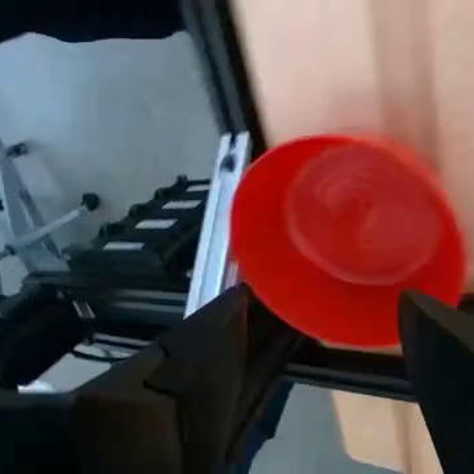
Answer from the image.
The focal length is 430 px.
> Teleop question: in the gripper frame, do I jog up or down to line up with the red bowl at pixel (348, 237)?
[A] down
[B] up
A
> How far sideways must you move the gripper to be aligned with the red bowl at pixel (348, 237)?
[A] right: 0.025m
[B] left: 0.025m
A
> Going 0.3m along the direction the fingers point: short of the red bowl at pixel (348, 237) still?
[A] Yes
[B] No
B
